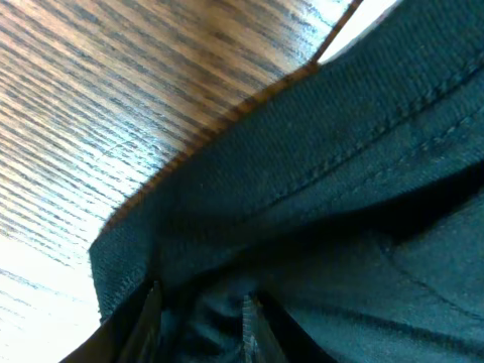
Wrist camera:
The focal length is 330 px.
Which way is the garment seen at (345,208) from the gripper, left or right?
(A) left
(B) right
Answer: (B) right
